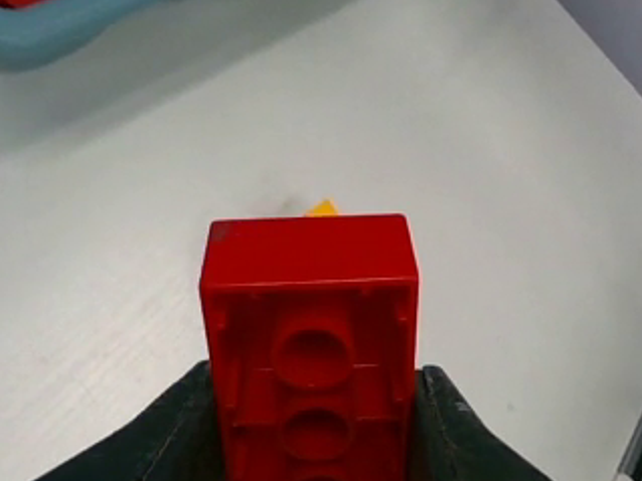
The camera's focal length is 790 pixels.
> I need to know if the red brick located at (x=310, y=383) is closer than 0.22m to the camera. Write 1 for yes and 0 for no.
1
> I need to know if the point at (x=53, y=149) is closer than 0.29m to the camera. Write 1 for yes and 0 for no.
0
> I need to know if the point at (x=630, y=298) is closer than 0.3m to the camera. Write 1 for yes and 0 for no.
0
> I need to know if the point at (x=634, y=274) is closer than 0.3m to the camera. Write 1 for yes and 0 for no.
0
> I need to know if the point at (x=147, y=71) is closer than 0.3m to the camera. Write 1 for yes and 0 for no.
0
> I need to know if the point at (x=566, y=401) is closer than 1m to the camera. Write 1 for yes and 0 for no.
1
